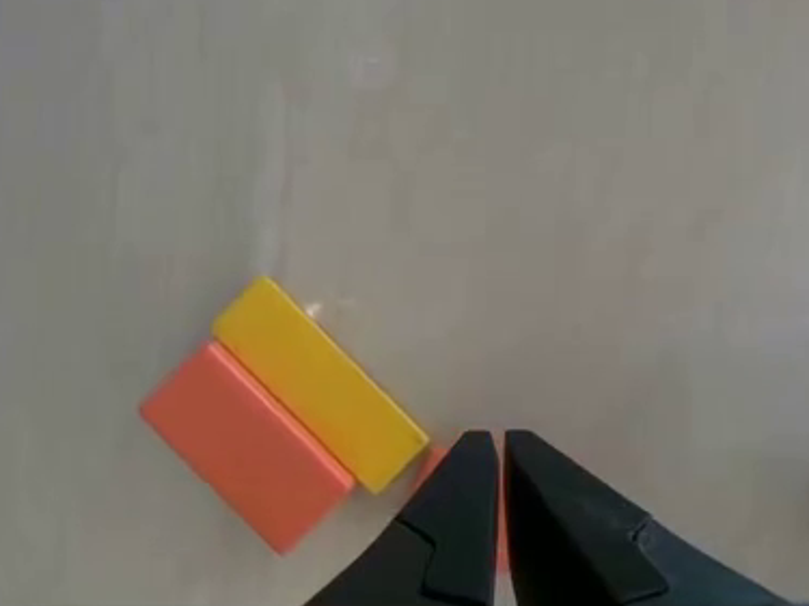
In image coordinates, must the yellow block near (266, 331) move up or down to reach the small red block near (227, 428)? down
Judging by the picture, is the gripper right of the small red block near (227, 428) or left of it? right
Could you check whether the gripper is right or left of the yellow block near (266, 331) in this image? right
